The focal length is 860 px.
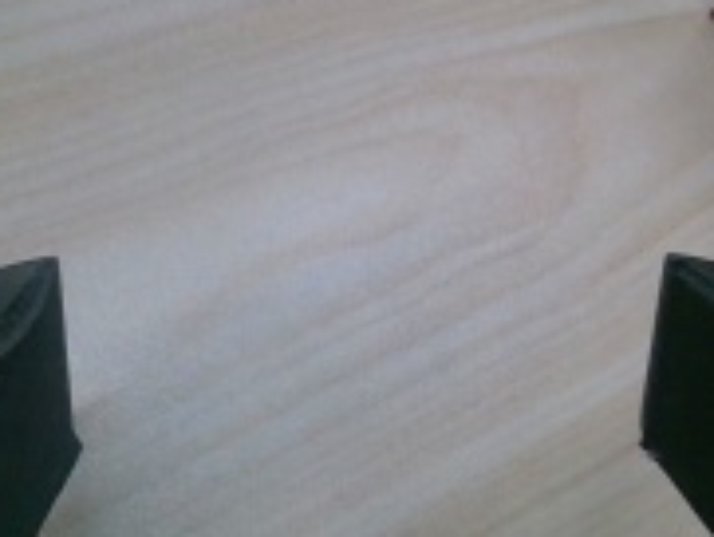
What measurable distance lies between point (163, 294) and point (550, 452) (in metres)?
0.068

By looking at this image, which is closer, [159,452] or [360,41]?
[159,452]

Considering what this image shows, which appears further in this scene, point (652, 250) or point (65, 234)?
point (652, 250)

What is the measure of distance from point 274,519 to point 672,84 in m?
0.118

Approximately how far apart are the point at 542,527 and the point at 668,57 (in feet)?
0.332

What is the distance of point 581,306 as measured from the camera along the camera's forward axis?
0.155 metres

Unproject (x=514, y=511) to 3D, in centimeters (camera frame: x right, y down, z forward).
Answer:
(2.4, 3.8, 13.8)

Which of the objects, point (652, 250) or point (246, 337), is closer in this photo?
point (246, 337)

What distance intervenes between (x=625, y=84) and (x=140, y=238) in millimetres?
102

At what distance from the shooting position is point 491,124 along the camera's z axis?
16.5cm

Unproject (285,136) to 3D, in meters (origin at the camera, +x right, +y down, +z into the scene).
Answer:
(-0.013, -0.024, 0.153)

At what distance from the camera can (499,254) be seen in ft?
0.507

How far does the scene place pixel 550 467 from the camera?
142mm

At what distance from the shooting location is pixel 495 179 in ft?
0.525

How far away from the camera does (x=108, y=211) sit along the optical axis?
139mm

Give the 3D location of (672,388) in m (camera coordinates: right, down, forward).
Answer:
(0.035, 0.013, 0.099)

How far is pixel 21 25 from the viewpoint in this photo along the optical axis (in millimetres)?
148

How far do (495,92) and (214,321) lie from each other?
2.83 inches

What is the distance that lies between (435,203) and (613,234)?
0.034 metres

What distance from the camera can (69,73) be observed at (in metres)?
0.147

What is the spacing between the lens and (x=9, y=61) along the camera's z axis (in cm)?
14.5
